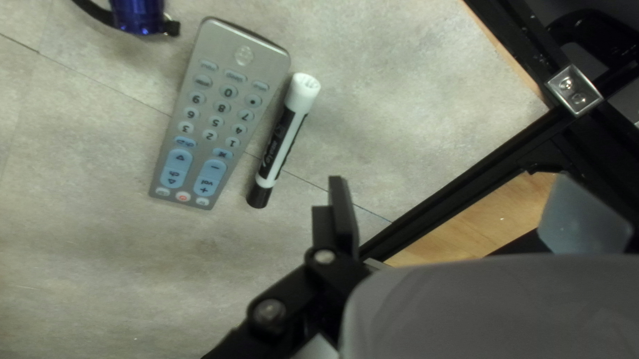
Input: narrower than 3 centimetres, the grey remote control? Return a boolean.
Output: false
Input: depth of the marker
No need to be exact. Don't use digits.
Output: twenty-two centimetres
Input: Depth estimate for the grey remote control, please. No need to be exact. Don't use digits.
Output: nineteen centimetres
